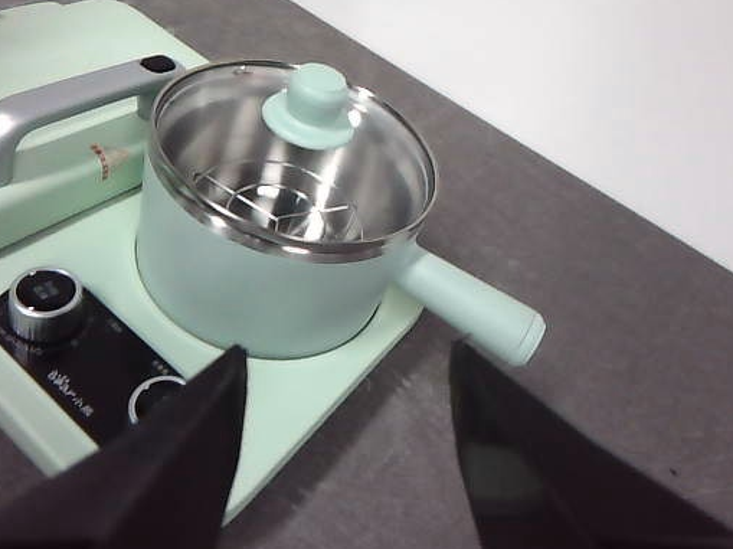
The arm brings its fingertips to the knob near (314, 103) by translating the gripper 1.7 centimetres to the left, 0.4 centimetres up and 22.0 centimetres forward.
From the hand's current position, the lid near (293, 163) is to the left.
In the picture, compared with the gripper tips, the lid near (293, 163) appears higher.
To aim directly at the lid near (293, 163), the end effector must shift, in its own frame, down.
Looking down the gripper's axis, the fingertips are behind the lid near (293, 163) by 28.6 centimetres.
